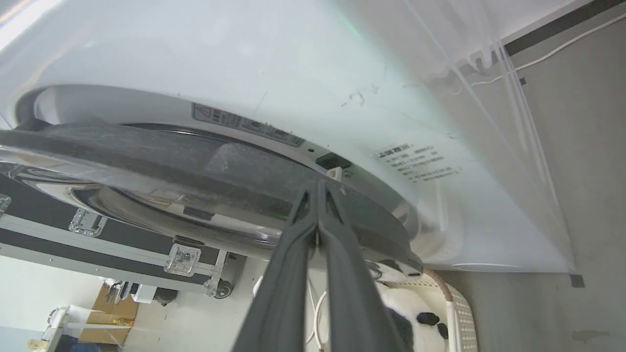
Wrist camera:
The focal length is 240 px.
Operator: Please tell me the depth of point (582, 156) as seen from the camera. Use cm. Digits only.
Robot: 42.7
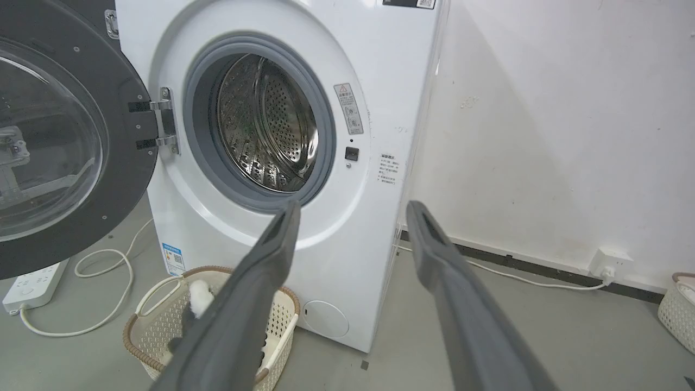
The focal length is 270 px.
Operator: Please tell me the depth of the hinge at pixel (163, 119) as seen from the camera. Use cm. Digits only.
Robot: 55.4
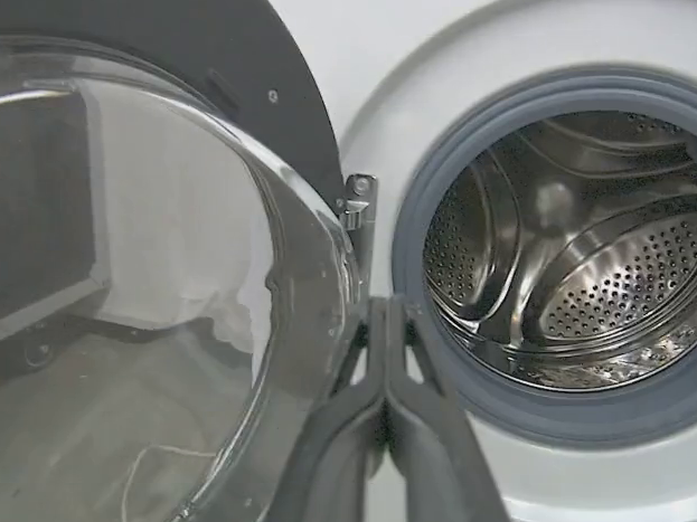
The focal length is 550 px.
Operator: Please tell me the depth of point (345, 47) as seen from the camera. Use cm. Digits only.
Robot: 44.3
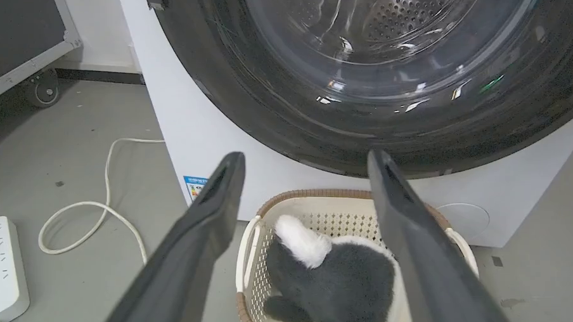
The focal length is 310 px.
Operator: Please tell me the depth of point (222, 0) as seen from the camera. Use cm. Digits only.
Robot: 33.9
